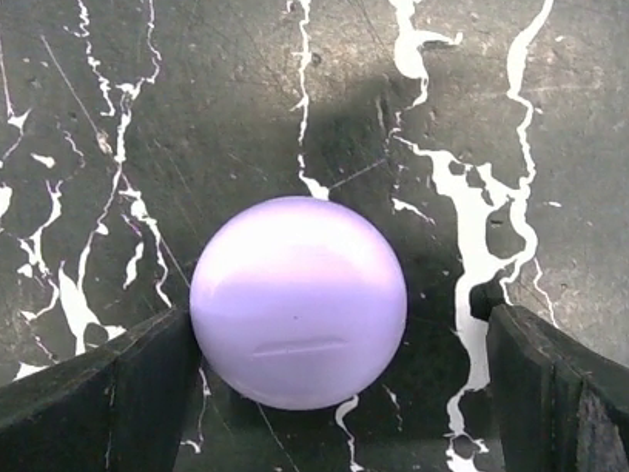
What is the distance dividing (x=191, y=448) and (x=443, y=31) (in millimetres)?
123

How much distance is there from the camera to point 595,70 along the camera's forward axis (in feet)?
0.450

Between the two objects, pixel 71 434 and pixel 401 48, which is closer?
pixel 71 434

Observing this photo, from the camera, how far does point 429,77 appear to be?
0.141m

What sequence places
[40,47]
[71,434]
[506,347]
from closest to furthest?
[71,434]
[506,347]
[40,47]

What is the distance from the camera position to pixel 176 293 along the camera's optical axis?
0.510 ft

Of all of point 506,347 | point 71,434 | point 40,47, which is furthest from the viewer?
point 40,47

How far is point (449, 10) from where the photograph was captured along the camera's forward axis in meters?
0.138

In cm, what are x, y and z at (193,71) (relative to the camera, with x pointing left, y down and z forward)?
(2.8, -3.8, 14.5)

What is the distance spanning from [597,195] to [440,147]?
0.134 ft

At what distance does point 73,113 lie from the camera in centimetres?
14.9

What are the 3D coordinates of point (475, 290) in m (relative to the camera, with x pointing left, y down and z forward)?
(-0.041, 0.014, 0.149)

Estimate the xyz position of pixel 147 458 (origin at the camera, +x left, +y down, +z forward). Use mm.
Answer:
(31, 41, 115)

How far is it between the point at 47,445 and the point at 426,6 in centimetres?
11.5

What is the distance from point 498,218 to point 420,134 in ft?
0.092

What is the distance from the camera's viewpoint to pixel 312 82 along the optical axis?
143 mm

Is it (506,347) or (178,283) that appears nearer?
(506,347)

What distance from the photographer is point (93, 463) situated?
0.092 m

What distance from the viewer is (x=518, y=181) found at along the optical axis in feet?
0.470

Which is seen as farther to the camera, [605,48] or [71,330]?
[71,330]

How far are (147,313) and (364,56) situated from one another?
8.3 cm

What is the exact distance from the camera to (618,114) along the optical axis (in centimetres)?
13.9
